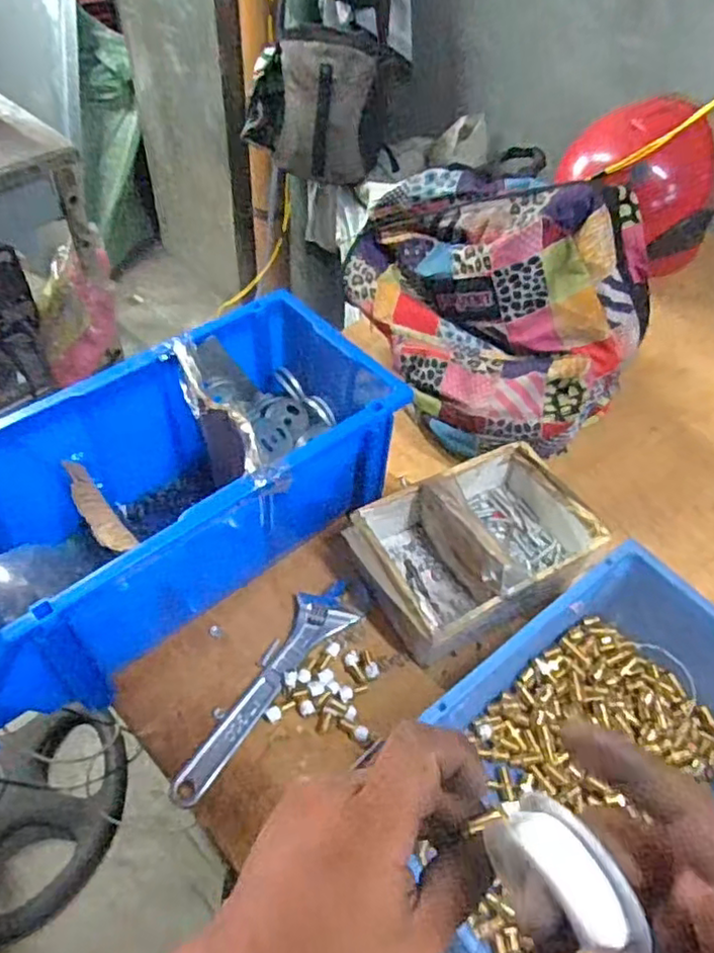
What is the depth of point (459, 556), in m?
0.622
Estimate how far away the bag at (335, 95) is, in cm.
133.0
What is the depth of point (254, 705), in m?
0.596
